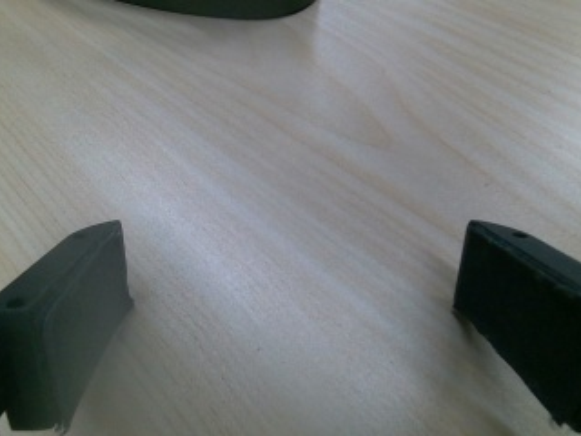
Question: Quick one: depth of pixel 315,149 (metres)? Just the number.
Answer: 0.122

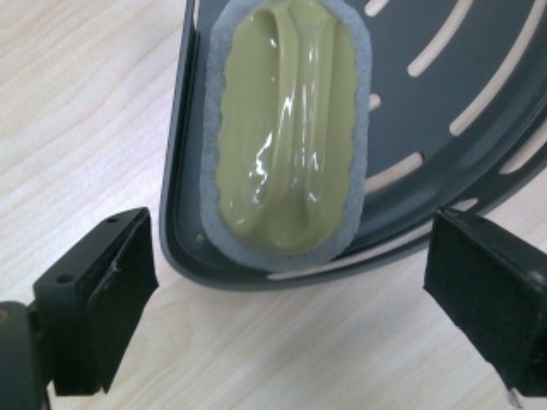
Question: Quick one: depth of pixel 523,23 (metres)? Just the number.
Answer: 0.217

